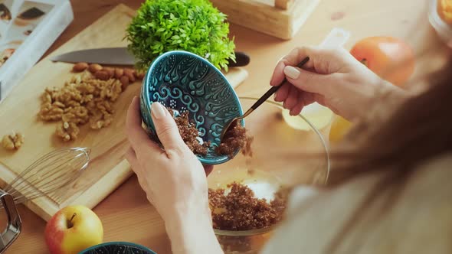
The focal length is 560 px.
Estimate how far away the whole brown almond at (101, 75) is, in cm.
120.0
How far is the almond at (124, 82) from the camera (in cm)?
118.9
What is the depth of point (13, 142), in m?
1.109
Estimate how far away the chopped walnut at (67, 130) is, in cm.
111.8
